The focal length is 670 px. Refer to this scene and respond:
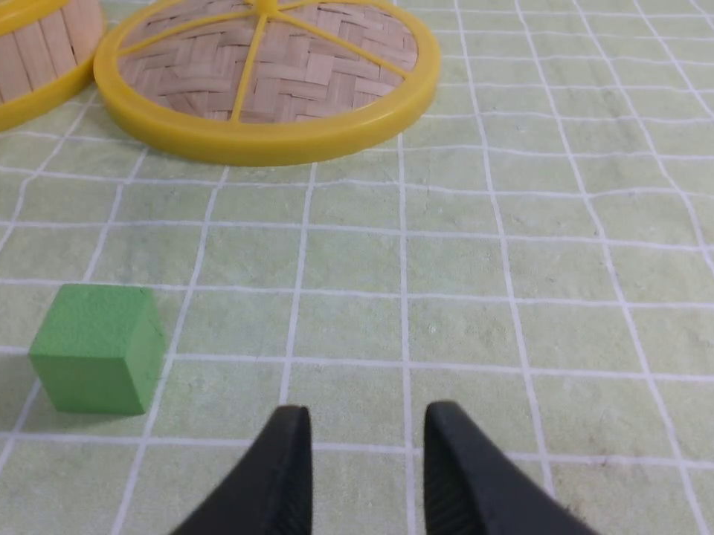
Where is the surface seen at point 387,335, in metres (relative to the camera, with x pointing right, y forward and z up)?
(0.013, 0.283, -0.029)

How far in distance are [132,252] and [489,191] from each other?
18.3 cm

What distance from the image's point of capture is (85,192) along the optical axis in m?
0.350

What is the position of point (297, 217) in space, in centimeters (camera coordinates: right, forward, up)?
(-3.0, 33.8, 2.5)

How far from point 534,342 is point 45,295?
0.698 feet

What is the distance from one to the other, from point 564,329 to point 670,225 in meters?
0.098

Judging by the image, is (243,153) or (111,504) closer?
(111,504)

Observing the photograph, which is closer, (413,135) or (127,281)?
(127,281)

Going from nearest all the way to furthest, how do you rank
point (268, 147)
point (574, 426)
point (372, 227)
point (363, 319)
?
point (574, 426)
point (363, 319)
point (372, 227)
point (268, 147)

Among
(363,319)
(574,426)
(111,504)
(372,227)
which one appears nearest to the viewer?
(111,504)

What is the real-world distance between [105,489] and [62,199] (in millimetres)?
174

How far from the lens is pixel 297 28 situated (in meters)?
0.420

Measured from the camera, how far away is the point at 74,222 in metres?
0.332

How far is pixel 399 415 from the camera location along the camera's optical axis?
0.833 ft

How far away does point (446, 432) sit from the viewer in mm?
101

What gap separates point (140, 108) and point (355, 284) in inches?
6.88

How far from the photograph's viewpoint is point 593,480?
0.236 meters

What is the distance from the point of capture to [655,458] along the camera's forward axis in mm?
243

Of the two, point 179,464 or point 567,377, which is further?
point 567,377

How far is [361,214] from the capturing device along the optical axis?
13.40 inches

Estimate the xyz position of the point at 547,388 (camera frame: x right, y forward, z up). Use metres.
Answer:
(0.074, 0.264, -0.047)

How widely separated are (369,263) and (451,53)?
22.3 centimetres

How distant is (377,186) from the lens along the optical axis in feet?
1.173
